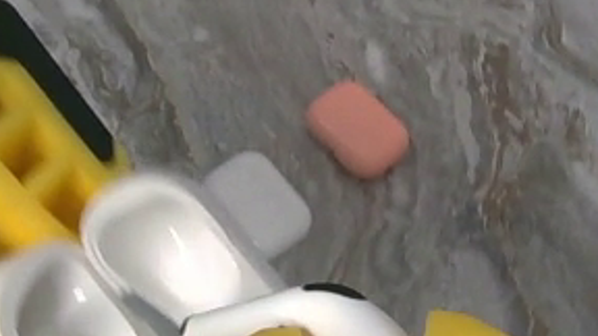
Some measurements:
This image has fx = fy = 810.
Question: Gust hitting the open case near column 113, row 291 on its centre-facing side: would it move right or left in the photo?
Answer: left

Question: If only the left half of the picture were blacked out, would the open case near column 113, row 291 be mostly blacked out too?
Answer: yes

